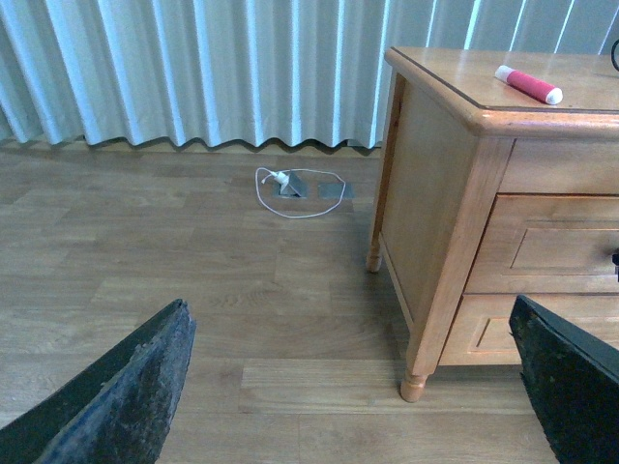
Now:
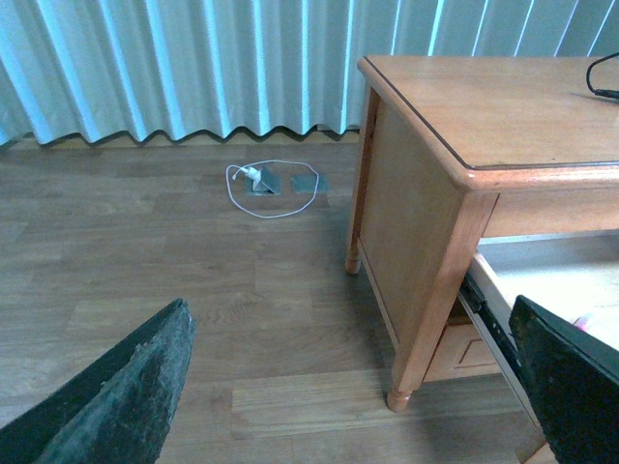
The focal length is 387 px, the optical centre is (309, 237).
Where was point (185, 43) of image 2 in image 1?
[227, 56]
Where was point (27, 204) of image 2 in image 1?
[70, 193]
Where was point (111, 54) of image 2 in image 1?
[160, 63]
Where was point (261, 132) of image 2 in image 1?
[292, 143]
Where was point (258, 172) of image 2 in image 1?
[287, 177]
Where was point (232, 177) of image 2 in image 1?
[261, 180]
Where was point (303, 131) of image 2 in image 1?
[333, 144]
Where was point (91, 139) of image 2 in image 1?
[135, 142]
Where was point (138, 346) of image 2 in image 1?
on the gripper
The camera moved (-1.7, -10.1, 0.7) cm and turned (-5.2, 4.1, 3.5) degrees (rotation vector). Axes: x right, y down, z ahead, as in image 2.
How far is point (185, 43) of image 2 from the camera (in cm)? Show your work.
In image 1: (227, 56)
Lens distortion: small
With the camera's turn undone = (227, 56) rotated by (5.2, -4.1, -3.5) degrees = (180, 14)
Disparity in y = 14 − 43 = -29 px
Pixels from centre = 14 − 237 = -223 px
Depth = (focal length × move down − pixels from centre × move ahead) / disparity = (387 × (-10.1) − (-223) × 0.7) / (-29) = (-3908.7 − (-156.1)) / (-29) = -3752.6 / (-29) = 129.4 cm
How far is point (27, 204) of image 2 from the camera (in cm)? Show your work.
In image 1: (70, 193)
Lens distortion: small
With the camera's turn undone = (70, 193) rotated by (5.2, -4.1, -3.5) degrees = (23, 170)
Disparity in y = 170 − 204 = -34 px
Pixels from centre = 170 − 237 = -67 px
Depth = (focal length × move down − pixels from centre × move ahead) / disparity = (387 × (-10.1) − (-67) × 0.7) / (-34) = (-3908.7 − (-46.9)) / (-34) = -3861.8 / (-34) = 113.6 cm
